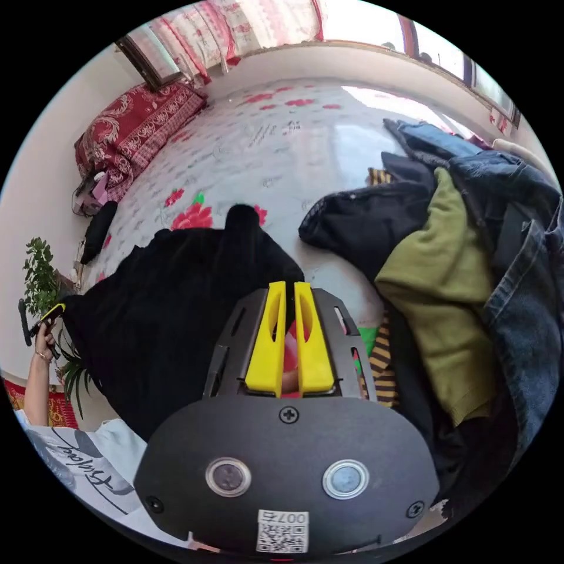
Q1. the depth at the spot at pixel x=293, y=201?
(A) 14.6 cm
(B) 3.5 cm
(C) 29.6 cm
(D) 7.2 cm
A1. (C)

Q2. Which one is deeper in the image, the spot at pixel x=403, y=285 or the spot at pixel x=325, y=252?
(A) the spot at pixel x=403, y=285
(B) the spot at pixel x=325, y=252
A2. (B)

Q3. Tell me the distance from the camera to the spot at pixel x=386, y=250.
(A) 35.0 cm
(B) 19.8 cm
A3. (B)

